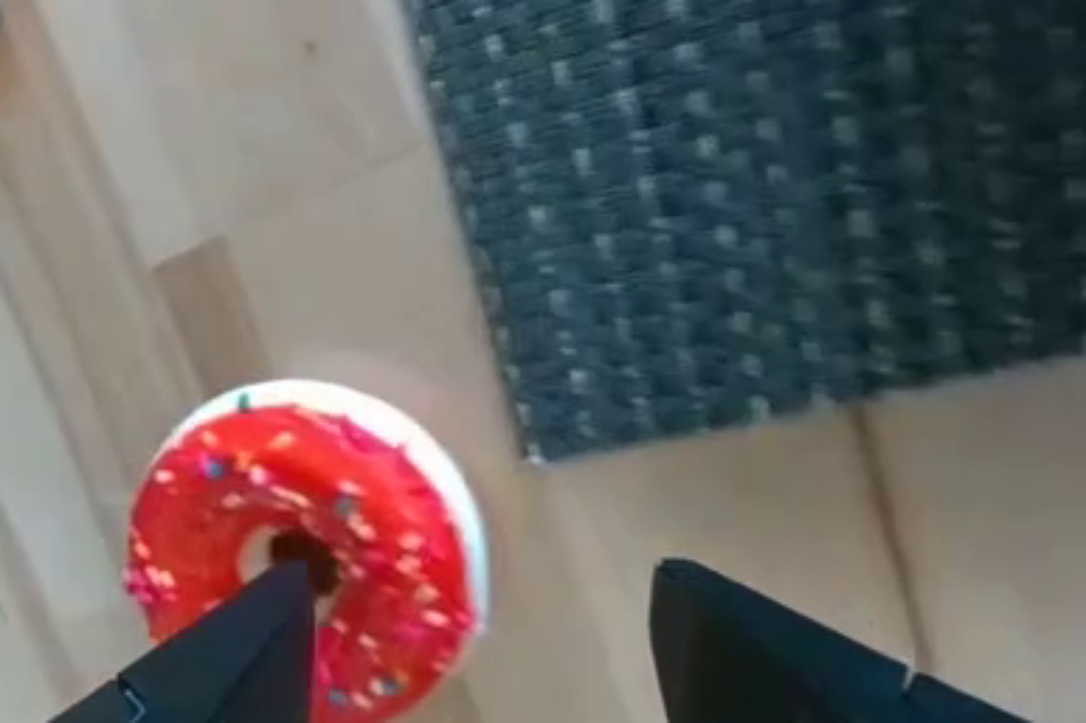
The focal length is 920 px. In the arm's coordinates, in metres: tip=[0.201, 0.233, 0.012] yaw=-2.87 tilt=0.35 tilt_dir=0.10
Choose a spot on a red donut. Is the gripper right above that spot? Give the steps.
Red donut: pixel (395, 578)
Going straight down, the gripper lands at: (553, 532)
Error right in the image: about -0.017 m
Error up in the image: about -0.001 m
Image right, in the arm's axes = (cos(yaw), sin(yaw)) = (cos(-2.87), sin(-2.87)) = (-0.963, -0.268)
Image up, in the arm's axes = (-sin(yaw), cos(yaw)) = (0.268, -0.963)
Move = error right * image right + error up * image up = -0.017 * (-0.963, -0.268) + (-0.001) * (0.268, -0.963) = (0.016, 0.006) m
Goal = tip + move = (0.201, 0.233) + (0.016, 0.006) = (0.217, 0.239) m
Distance to move = sqrt(0.016^2 + 0.006^2) = 0.017 m
Lined up (within 0.02 m)? 0.017 < 0.02, so yes
